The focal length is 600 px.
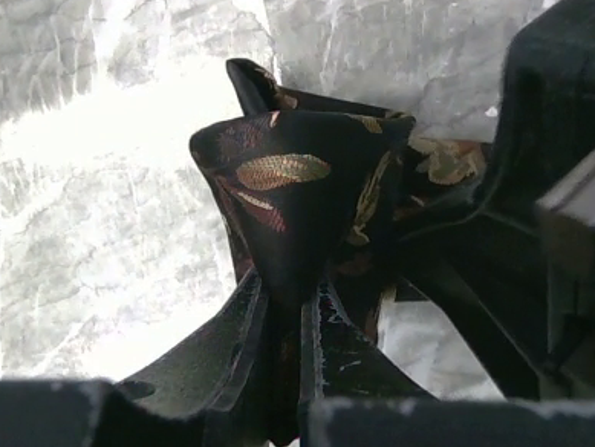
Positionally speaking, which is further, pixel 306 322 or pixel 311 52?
pixel 311 52

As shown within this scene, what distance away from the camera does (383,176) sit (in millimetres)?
147

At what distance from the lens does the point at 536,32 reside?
76 mm

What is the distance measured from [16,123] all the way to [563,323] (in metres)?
0.189

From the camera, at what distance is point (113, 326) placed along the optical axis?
0.226 m

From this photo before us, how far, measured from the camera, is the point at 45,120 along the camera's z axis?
0.691 ft

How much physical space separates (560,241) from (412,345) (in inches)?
6.36

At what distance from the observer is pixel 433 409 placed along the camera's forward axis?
0.033 metres

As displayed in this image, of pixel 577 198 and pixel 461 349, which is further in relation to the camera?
pixel 461 349

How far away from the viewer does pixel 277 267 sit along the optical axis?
0.397ft

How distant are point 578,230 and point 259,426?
0.053m

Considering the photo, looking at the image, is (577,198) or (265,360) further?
(265,360)

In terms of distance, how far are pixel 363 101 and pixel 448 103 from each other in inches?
1.14

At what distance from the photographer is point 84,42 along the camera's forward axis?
204 mm

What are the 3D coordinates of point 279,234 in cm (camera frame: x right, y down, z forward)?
(-0.4, 0.2, 12.0)

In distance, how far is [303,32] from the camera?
0.651 ft

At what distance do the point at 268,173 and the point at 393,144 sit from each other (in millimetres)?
39

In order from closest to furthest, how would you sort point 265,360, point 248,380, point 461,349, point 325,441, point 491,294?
1. point 325,441
2. point 248,380
3. point 265,360
4. point 491,294
5. point 461,349

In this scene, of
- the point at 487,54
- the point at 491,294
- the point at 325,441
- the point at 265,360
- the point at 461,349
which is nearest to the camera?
the point at 325,441

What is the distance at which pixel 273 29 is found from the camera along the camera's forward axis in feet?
0.653

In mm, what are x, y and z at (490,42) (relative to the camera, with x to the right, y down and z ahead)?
(64, -60, 195)

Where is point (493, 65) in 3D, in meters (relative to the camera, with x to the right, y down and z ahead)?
(0.066, -0.053, 0.196)

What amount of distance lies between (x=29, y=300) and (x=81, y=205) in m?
0.043
